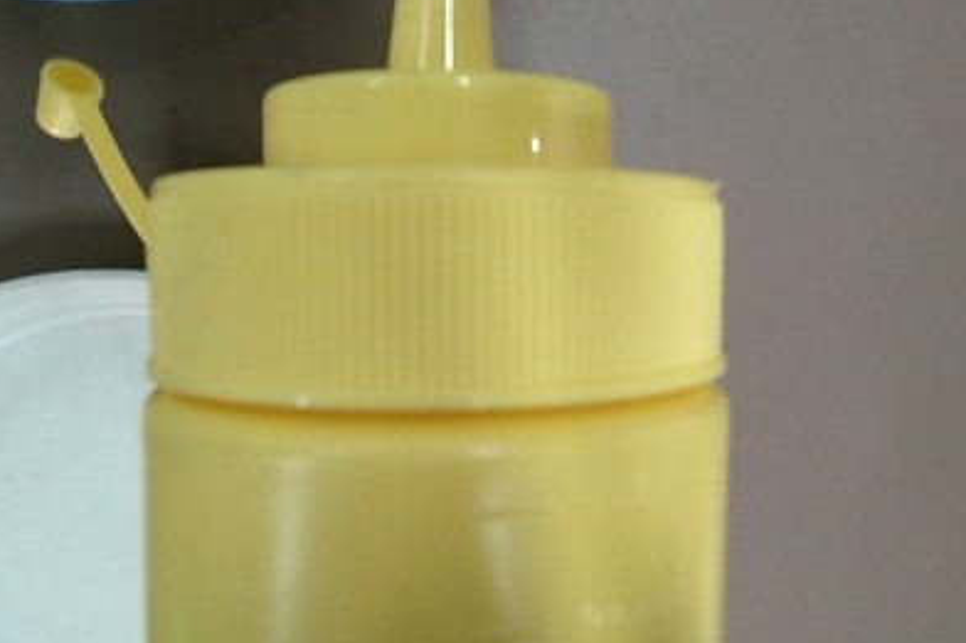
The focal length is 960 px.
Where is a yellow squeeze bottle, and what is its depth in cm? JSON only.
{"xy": [437, 434], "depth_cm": 7.5}
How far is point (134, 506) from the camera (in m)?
0.311
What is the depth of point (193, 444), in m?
0.081
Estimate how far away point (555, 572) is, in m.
0.078
